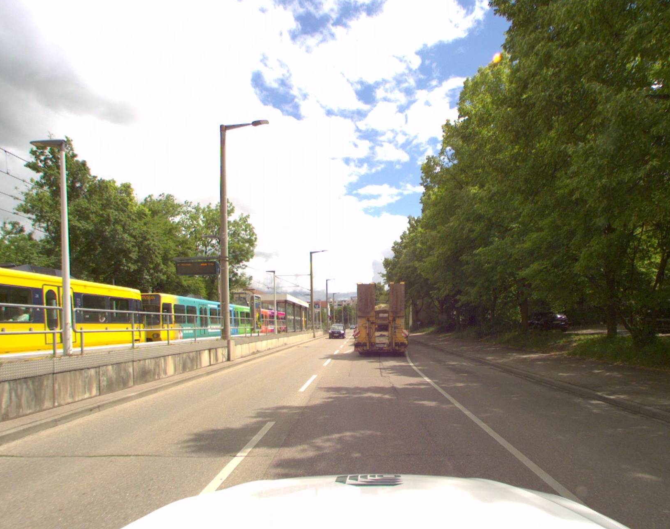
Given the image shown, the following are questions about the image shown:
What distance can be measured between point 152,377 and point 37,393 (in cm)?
363

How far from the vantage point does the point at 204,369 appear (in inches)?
501

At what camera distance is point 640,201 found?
20.2ft

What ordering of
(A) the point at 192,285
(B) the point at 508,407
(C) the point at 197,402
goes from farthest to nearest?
(A) the point at 192,285, (C) the point at 197,402, (B) the point at 508,407

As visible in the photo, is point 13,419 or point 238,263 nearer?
point 13,419

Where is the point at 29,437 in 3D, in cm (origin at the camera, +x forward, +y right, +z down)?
(544, -412, 232)

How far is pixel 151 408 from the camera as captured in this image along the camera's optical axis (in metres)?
7.34

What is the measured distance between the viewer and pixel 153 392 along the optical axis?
8949 millimetres

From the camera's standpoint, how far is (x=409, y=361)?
15.7m

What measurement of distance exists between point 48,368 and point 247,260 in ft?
153

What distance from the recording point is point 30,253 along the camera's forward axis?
71.7ft

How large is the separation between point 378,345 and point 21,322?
43.0 feet

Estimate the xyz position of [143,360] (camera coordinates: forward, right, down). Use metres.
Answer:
(9.87, -4.62, 2.35)

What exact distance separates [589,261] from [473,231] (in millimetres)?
10222

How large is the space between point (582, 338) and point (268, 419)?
15518 mm

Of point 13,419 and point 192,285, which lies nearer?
point 13,419

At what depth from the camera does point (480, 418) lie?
6017 mm

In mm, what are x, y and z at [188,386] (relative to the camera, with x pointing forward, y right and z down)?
(9926, -3626, 3016)

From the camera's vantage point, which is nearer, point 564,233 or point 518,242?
point 564,233

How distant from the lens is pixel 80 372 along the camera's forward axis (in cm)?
769

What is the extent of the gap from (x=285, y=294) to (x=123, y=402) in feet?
69.3

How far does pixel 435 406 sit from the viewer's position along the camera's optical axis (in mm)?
6966

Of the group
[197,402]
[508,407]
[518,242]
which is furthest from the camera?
[518,242]
